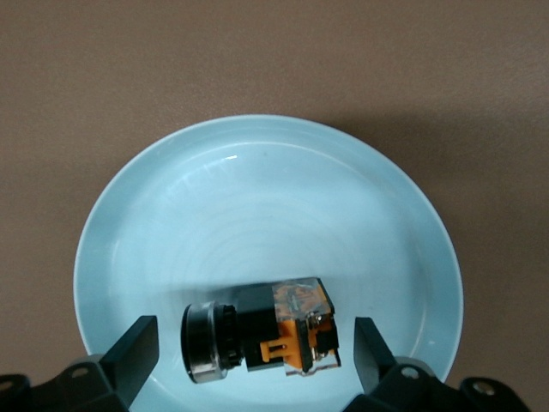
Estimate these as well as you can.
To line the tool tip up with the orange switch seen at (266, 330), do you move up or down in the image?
Up from the camera's view.
